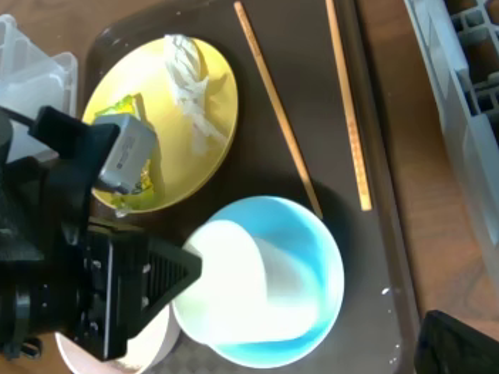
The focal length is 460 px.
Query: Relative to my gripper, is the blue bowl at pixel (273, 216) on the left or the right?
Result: It's right for the blue bowl at pixel (273, 216).
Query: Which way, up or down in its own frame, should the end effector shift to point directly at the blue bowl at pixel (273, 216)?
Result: The gripper should go down.
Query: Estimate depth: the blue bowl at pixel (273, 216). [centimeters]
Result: Maybe 33.8 cm.
